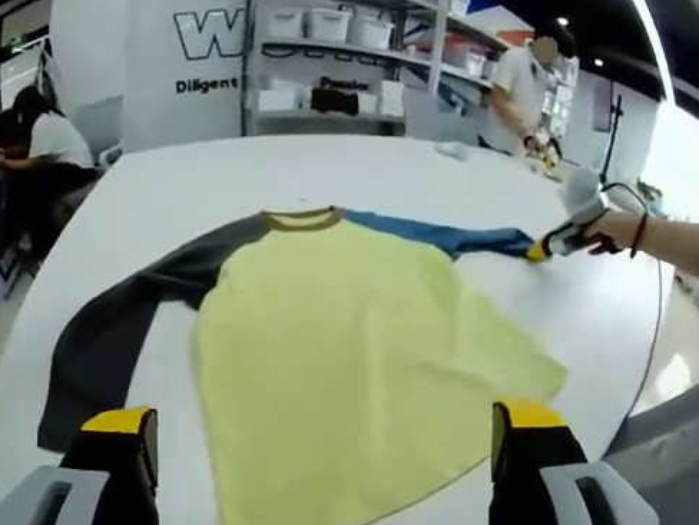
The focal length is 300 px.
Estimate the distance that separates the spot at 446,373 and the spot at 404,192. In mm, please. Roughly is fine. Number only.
469
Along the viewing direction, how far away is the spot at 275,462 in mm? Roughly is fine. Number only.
180
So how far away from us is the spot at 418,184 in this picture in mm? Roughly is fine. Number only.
726
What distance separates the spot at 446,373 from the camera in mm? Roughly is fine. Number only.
269
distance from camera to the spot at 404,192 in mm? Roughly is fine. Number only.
659
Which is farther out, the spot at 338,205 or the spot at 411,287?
spot at 338,205
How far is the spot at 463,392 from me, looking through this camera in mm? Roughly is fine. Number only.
253
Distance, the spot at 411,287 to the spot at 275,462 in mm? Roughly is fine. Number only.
254
